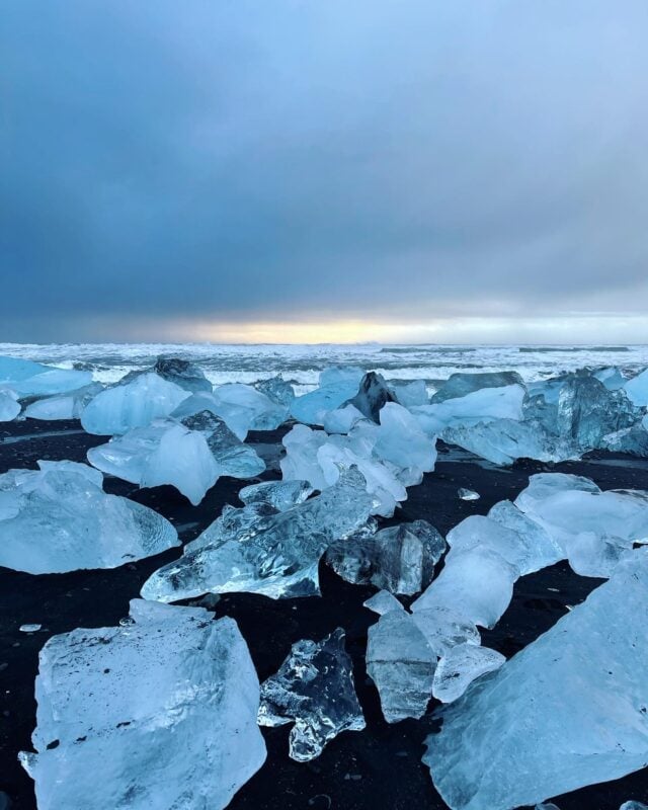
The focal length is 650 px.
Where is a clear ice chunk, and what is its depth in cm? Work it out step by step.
Position in the image: (265, 547)
Edge pixels: (144, 595), (373, 502)
Size in the image = √((373 − 144)² + (595 − 502)²) = 247 px
Physical size ≈ 98.8 cm
Depth = focal length × physical size ÷ size in the image = 650 × 98.8 ÷ 247 = 260.0 cm
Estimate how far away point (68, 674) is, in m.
1.851
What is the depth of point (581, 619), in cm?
186.6
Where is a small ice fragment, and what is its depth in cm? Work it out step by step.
Position in the image: (313, 696)
Edge pixels: (297, 760), (338, 628)
Size in the image = √((338 − 297)² + (760 − 628)²) = 138 px
Physical size ≈ 40.4 cm
Depth = focal length × physical size ÷ size in the image = 650 × 40.4 ÷ 138 = 190.3 cm
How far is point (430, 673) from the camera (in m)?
1.938
